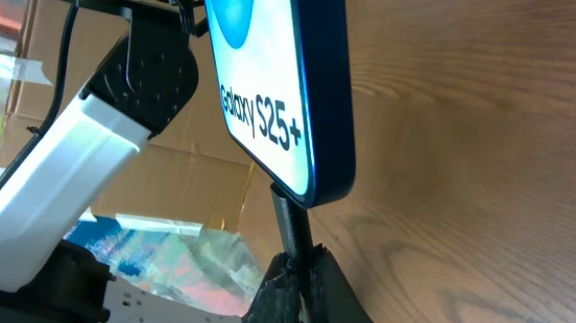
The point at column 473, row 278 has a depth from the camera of 35.4 centimeters.
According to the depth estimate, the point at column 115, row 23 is 78.6 centimeters from the camera.
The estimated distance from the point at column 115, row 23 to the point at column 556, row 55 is 84.2 centimeters.
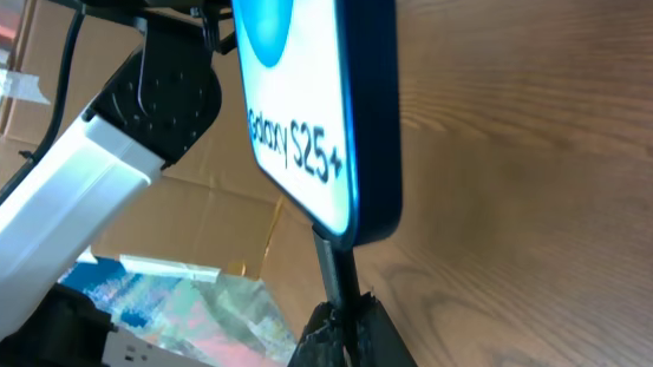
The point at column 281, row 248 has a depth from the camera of 92.4 centimeters.
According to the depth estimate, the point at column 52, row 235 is 24.2 centimeters from the camera.
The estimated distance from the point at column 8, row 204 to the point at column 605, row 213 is 43.6 centimeters.
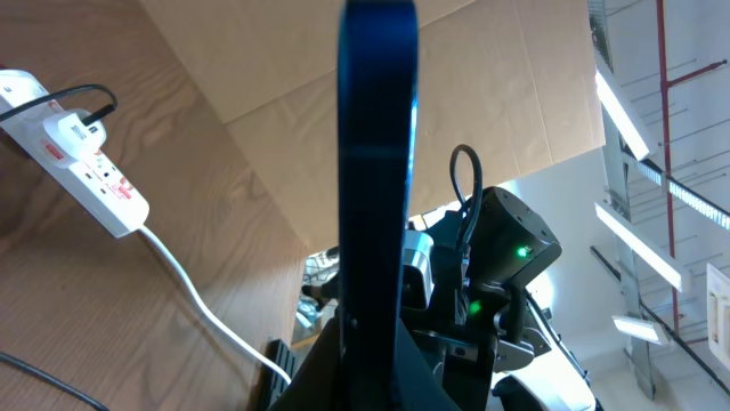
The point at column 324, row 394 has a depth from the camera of 6.1 centimeters.
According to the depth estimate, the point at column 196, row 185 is 66.0 centimeters from the camera.
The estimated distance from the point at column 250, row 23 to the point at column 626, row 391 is 544.1 centimeters.
